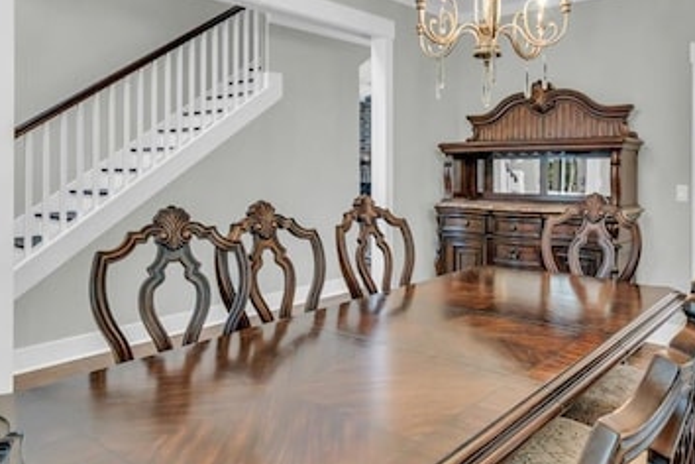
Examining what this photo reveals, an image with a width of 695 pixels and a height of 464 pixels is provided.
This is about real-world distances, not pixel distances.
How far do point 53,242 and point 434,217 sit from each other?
2.80 meters

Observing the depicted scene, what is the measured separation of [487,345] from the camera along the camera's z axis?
1858 millimetres

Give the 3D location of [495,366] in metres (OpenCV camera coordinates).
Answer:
(0.41, 0.36, 1.66)

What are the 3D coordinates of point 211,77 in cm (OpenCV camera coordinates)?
(-114, -133, 522)

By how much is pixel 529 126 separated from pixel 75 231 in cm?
339

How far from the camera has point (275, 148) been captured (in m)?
5.67

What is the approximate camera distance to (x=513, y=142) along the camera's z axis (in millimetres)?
4754

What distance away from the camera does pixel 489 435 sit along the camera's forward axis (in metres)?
1.26

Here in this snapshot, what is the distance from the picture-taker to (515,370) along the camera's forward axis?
162 centimetres

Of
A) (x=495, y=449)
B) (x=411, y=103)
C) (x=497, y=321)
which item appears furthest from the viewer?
(x=411, y=103)

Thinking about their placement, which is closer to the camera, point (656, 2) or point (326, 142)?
point (656, 2)

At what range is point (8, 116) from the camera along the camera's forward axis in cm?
290

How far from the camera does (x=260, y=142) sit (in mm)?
5551

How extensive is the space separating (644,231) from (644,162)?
0.51 metres

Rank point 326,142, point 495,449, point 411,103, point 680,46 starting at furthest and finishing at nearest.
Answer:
point 326,142 > point 411,103 > point 680,46 > point 495,449

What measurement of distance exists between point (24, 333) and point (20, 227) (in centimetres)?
70

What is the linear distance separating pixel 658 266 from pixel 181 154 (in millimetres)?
3631

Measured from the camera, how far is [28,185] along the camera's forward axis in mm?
4171

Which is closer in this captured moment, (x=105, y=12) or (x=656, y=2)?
(x=656, y=2)

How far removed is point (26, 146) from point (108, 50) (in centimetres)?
105

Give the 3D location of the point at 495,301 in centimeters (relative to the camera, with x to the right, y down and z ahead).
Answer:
(61, 28, 241)

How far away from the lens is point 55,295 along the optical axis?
457 cm

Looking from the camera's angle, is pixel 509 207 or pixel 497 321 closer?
pixel 497 321
